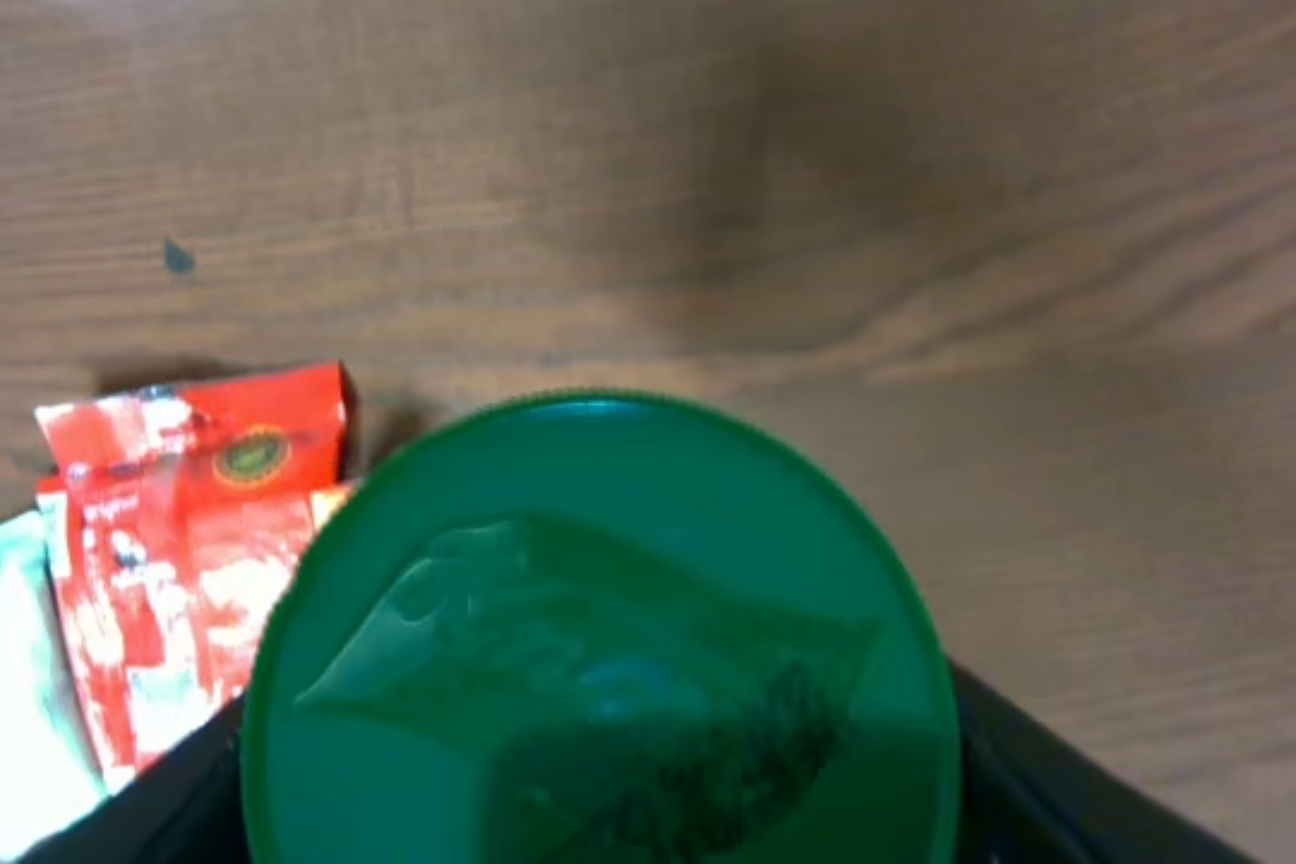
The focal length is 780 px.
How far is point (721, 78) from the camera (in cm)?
30.0
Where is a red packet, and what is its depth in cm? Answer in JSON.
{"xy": [190, 500], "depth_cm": 28.1}
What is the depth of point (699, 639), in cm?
6.7
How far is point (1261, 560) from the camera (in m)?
0.290
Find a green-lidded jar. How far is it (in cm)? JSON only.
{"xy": [601, 661], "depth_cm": 6.6}
